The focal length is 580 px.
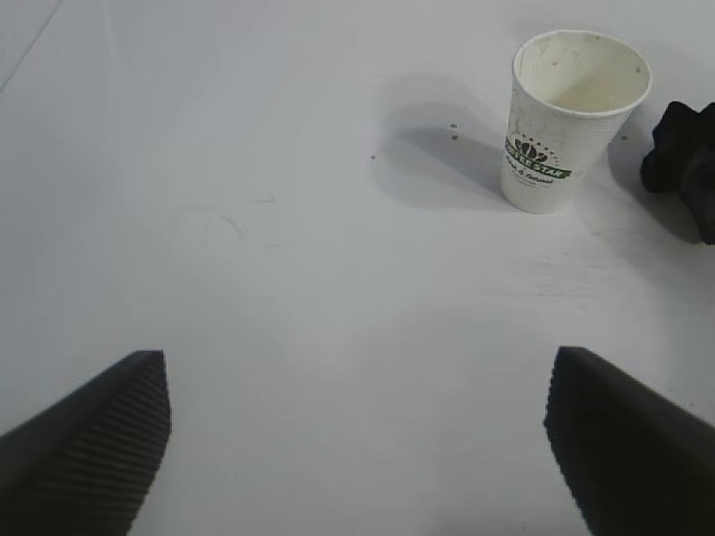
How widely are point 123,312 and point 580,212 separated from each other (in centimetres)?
34.5

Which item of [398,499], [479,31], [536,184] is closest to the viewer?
[398,499]

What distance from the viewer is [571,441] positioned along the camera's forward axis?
0.113 meters

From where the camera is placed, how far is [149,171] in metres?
0.472

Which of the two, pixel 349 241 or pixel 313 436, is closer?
pixel 313 436

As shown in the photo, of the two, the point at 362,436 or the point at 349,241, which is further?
the point at 349,241

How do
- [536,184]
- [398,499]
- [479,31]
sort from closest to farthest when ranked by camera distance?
[398,499], [536,184], [479,31]

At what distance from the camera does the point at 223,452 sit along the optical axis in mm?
347

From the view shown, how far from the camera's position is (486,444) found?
0.349m

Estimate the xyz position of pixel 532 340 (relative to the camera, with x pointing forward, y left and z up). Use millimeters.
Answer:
(388, -112, -59)

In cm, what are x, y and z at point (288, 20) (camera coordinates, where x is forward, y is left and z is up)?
(58.2, 7.6, 23.3)

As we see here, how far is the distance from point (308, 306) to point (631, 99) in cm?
25.2

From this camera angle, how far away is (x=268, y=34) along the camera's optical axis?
0.570m

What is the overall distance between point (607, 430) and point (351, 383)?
0.281 metres

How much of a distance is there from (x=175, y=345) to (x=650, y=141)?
1.360 feet

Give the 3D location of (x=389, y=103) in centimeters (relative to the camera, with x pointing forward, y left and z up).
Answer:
(51.8, -2.2, 13.3)

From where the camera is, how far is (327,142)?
49.1 centimetres

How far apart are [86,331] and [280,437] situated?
0.506 feet

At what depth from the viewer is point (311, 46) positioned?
1.840 ft

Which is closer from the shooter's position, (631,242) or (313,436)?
(313,436)

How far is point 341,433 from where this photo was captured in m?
0.353

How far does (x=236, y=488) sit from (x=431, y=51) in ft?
1.379

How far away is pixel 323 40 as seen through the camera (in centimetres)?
56.5
